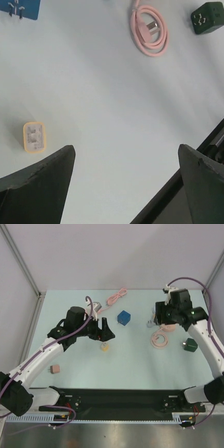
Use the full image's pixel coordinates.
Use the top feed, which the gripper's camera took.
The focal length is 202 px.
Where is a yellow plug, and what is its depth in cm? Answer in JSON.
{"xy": [33, 137], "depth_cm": 27.8}
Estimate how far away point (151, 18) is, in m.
0.441
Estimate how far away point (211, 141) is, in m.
0.513
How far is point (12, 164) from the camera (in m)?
0.294
